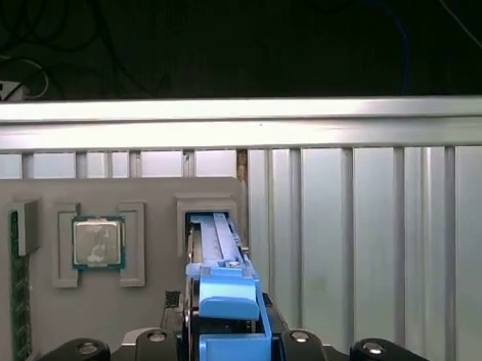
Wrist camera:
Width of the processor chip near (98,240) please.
approx. 3.5 cm
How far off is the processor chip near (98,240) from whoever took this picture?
approx. 28.0 cm
